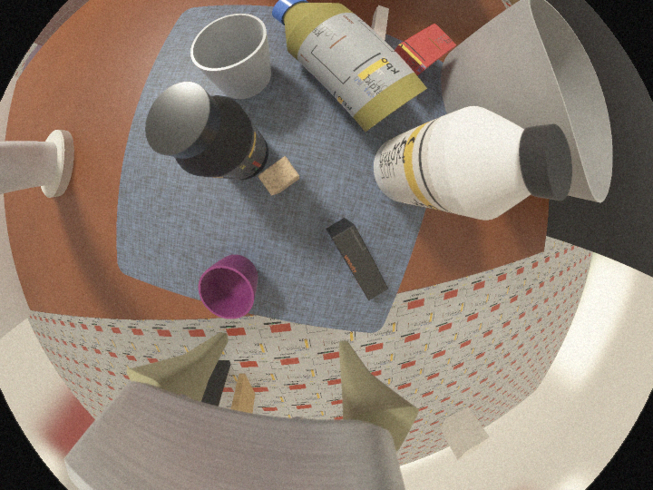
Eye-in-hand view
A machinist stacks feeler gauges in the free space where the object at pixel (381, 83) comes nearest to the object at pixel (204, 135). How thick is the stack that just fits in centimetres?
6.0 centimeters

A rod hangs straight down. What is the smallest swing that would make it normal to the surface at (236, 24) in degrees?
89 deg

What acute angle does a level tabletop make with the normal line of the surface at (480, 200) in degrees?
31 deg

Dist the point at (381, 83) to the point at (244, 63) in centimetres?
8.7 centimeters

